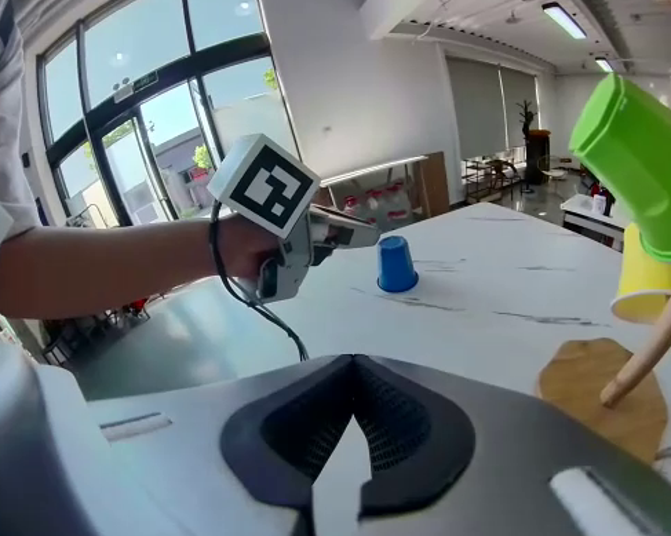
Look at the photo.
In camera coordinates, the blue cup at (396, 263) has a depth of 31.9 cm.
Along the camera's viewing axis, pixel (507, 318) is 22.1 cm out.
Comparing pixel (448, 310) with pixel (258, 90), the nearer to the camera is pixel (448, 310).
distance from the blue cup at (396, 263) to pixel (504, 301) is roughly 17.4 cm
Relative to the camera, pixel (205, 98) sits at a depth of 189.0 cm.
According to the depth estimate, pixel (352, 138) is 232.8 cm from the camera.
